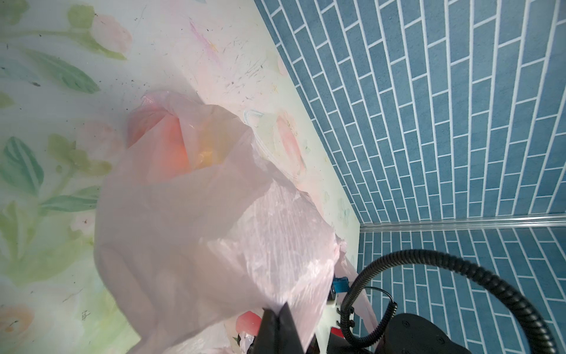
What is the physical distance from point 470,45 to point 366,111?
0.254 metres

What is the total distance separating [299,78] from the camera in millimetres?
655

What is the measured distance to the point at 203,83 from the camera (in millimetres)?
356

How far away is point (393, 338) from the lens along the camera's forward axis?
0.183m

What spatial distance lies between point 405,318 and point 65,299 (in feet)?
1.094

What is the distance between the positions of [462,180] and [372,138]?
359mm

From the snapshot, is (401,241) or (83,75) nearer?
(83,75)

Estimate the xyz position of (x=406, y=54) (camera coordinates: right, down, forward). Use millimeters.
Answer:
(343, -340, 519)

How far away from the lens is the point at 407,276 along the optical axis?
0.852m

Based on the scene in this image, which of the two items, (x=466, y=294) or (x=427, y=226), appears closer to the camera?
(x=466, y=294)

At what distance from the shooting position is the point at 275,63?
0.566 metres

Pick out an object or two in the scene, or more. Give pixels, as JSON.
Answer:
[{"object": "plastic bag", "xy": [214, 230]}]

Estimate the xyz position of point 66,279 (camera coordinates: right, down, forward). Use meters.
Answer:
(-0.205, 0.078, 0.194)

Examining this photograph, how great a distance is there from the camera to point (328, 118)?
0.717m

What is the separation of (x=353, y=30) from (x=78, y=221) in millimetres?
669

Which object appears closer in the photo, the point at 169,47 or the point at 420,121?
the point at 169,47

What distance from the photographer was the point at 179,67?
32.3 cm

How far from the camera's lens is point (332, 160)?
0.846 m
